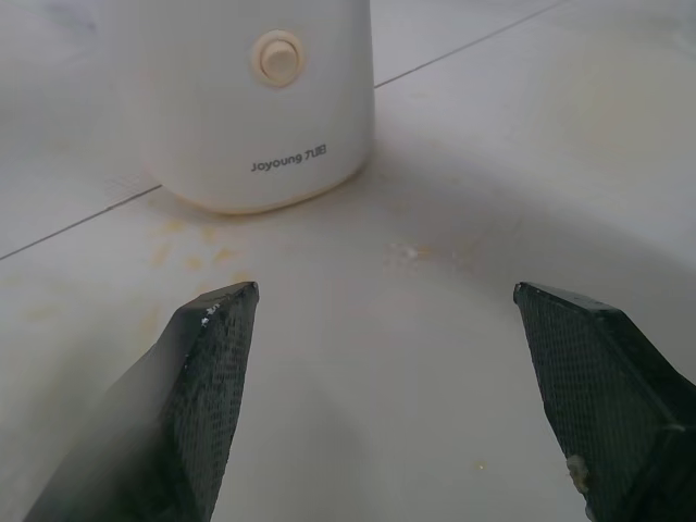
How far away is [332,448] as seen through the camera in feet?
0.425

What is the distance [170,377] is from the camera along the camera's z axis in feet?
0.197

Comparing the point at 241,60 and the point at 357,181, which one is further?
the point at 357,181

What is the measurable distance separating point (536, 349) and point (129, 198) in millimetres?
225

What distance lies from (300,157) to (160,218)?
8.4 cm

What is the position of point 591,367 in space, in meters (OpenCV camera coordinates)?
(0.041, 0.018, 0.071)

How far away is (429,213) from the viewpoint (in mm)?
221

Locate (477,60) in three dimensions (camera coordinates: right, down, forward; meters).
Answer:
(0.109, -0.167, 0.353)

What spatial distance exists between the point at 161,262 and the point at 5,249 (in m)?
0.082

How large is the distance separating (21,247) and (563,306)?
0.794 ft

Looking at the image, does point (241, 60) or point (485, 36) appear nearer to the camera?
point (241, 60)

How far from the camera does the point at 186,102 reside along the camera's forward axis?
18.2 cm

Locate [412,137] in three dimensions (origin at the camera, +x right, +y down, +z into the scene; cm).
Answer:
(4.2, -7.9, 27.4)

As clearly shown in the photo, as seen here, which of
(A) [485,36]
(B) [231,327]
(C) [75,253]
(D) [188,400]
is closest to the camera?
(D) [188,400]

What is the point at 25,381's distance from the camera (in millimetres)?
160

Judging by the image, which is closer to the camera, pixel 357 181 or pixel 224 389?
pixel 224 389

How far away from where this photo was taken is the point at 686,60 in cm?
35.4

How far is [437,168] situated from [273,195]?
100 millimetres

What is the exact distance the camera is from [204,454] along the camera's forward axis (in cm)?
6.5

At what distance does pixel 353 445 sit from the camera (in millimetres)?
132

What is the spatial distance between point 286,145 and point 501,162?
13.3 cm

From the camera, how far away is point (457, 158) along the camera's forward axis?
258 mm

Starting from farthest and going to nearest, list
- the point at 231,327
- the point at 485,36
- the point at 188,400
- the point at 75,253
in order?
the point at 485,36 → the point at 75,253 → the point at 231,327 → the point at 188,400
